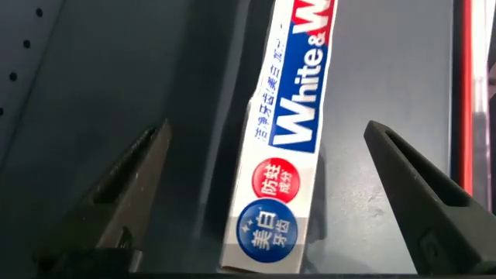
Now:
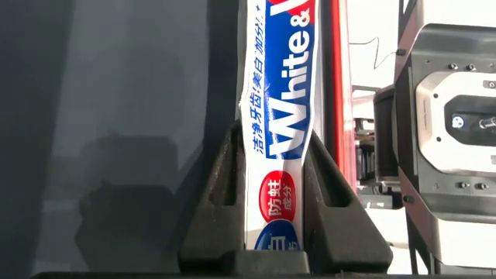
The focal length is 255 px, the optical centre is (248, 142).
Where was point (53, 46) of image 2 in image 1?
[218, 59]
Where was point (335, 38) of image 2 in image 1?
[466, 71]
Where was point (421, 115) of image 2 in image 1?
out of view
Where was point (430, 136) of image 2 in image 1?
out of view
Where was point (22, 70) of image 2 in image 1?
[194, 77]
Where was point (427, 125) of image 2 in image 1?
out of view
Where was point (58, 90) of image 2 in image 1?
[220, 96]
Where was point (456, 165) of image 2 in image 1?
out of view
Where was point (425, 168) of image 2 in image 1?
out of view
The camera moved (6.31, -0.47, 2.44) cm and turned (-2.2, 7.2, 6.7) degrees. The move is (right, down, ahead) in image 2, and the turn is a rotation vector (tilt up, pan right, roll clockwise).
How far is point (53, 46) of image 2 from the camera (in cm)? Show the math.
In image 1: (218, 59)
Lens distortion: small
With the camera's turn undone = (218, 59) rotated by (2.2, -7.2, -6.7) degrees = (174, 52)
Shift in x = 174 − 53 = 121 px
Pixels from centre = 174 − 248 = -74 px
Depth = (focal length × move right − pixels from centre × move ahead) / shift = (255 × 6.31 − (-74) × 2.44) / 121 = (1609.05 − (-180.56)) / 121 = 1789.61 / 121 = 14.8 cm
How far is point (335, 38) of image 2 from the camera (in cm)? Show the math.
In image 1: (466, 71)
Lens distortion: small
With the camera's turn undone = (466, 71) rotated by (2.2, -7.2, -6.7) degrees = (409, 46)
Shift in x = 409 − 335 = 74 px
Pixels from centre = 409 − 248 = 161 px
Depth = (focal length × move right − pixels from centre × move ahead) / shift = (255 × 6.31 − 161 × 2.44) / 74 = (1609.05 − 392.84) / 74 = 1216.21 / 74 = 16.4 cm
